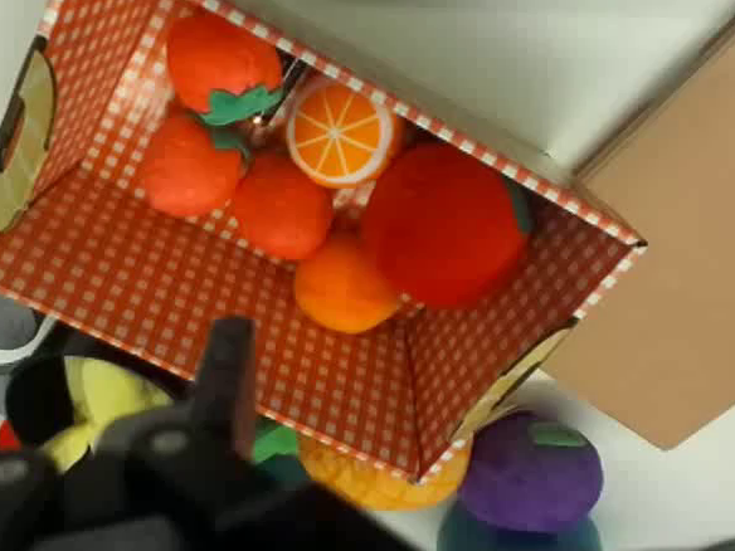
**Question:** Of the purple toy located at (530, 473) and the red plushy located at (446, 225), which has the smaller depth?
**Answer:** red plushy

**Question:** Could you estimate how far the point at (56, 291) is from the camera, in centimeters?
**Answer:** 44.0

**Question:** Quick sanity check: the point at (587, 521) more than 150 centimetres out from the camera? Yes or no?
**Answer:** no

